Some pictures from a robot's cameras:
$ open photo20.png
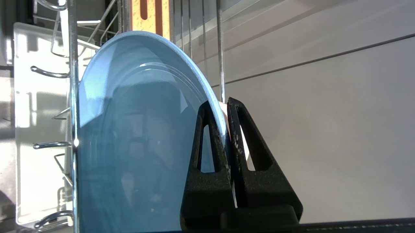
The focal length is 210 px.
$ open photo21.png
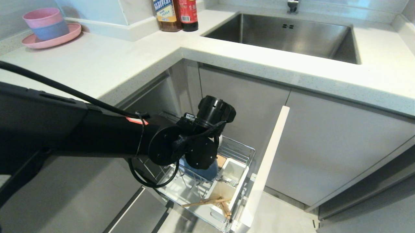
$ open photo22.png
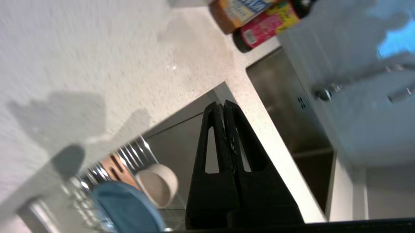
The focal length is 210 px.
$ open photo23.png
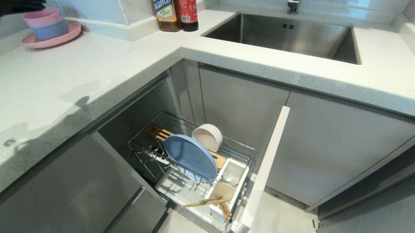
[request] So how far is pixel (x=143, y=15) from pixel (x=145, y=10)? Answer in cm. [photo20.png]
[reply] Approximately 0.7 cm.
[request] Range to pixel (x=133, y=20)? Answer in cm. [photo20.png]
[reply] Close to 22.6 cm.
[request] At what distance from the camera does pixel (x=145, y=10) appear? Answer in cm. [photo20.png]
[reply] 23.2 cm, roughly.
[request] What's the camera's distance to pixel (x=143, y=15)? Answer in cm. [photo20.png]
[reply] 23.1 cm, roughly.
